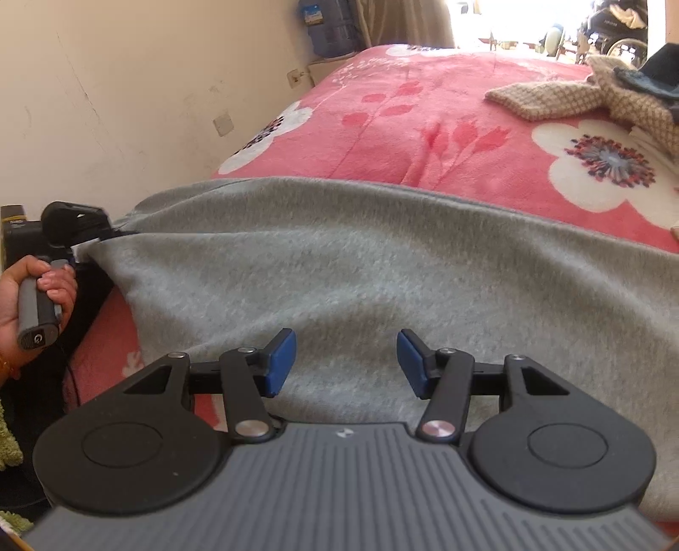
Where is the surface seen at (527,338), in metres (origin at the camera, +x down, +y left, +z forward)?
(0.031, -0.111, 0.172)

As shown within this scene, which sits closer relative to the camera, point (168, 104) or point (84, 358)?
point (84, 358)

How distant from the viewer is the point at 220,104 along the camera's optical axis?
1113 millimetres

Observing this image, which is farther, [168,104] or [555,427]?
[168,104]

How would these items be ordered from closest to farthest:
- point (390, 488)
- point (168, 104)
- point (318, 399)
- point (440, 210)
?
point (390, 488) → point (318, 399) → point (440, 210) → point (168, 104)

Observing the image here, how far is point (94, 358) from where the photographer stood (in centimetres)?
27.9

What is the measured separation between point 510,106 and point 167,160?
1135mm

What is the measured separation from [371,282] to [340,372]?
2.68 inches

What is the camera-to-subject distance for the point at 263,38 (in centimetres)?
115.8

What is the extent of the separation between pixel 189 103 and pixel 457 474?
137.7 cm

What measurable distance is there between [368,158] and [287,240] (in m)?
0.176

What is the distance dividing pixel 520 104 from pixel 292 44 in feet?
4.934

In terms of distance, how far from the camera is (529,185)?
0.263 meters

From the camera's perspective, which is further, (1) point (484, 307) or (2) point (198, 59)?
(2) point (198, 59)

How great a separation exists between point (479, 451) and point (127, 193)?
47.84 inches

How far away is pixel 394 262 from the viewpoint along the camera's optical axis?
23.4 cm

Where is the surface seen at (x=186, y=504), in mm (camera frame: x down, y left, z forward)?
(34, 26, 37)

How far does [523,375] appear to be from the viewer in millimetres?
81

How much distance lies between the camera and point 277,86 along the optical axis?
4.378 feet

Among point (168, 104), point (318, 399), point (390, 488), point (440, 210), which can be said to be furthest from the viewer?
point (168, 104)

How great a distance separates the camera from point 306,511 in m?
0.039

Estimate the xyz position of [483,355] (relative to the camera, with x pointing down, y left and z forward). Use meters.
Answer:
(0.041, -0.082, 0.175)

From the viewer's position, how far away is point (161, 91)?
870 millimetres
